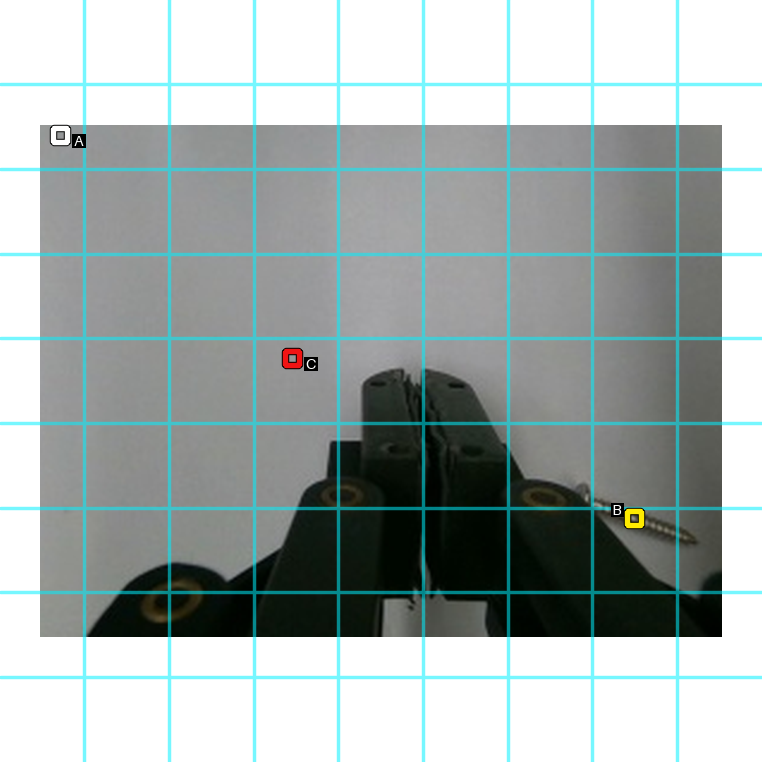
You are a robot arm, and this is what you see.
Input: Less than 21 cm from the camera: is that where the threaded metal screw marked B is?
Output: Yes
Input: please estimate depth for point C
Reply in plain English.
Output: Maybe 11.8 cm.
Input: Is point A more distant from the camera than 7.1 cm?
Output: Yes
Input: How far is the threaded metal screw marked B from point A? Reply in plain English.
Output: About 16.6 cm, straight-line.
